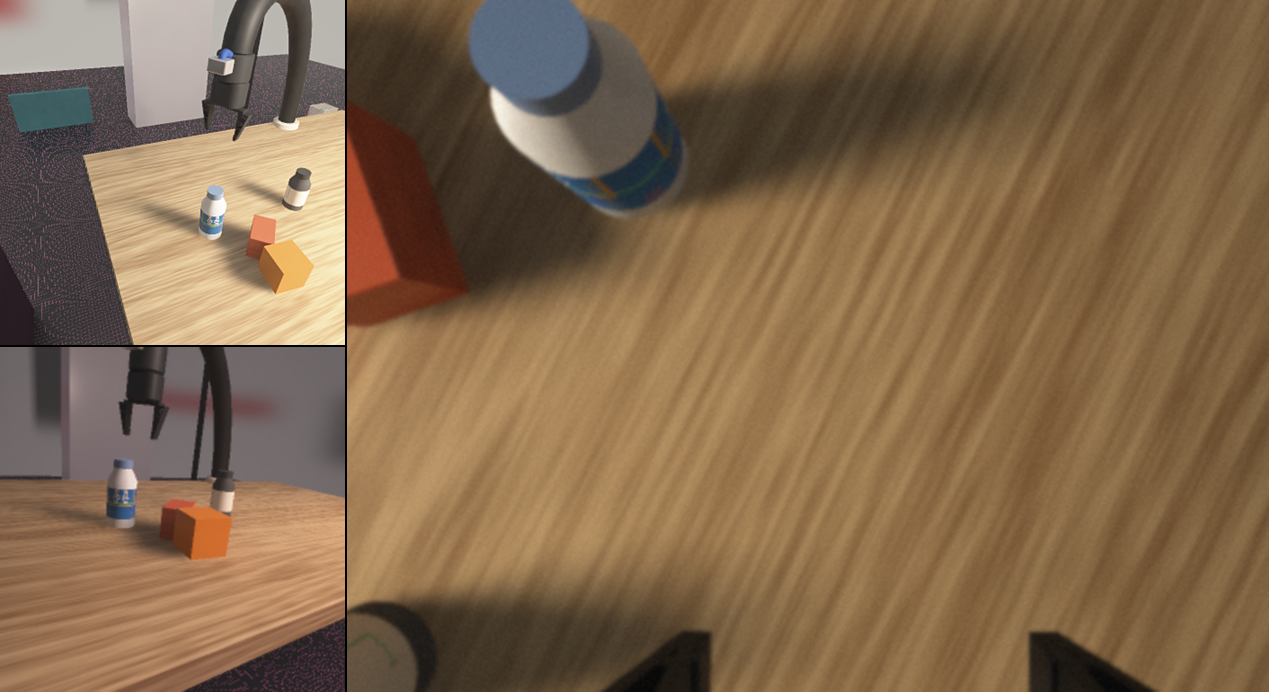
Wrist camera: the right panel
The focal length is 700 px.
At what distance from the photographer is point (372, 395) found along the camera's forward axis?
28.7 centimetres

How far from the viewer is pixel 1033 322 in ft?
0.953

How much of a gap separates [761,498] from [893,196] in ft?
0.447

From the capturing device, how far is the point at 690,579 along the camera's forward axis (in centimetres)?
28.7

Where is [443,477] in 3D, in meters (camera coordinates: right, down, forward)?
(-0.145, 0.053, 0.286)

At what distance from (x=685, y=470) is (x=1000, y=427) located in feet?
0.430

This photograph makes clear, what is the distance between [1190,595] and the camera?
28.9 centimetres

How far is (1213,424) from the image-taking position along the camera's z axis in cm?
29.0

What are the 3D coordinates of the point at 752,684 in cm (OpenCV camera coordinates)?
(-2.3, 13.7, 28.6)

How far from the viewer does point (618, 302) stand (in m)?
0.289

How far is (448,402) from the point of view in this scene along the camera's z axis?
0.287 meters

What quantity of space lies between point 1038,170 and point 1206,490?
0.152 meters

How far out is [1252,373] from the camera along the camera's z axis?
0.291 meters

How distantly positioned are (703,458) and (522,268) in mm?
106

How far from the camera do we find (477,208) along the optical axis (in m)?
0.289

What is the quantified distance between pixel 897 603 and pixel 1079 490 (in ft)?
0.292

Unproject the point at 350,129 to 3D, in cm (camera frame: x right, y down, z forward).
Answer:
(-15.3, -7.3, 24.1)
